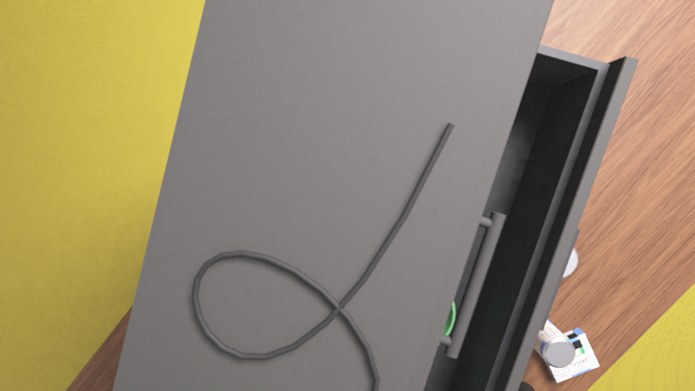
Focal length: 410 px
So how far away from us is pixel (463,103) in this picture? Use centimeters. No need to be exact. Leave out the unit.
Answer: 24
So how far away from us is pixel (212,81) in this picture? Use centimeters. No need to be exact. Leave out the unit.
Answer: 25
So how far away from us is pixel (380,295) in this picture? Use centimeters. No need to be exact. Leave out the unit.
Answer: 26
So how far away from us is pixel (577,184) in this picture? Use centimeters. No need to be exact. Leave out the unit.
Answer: 39
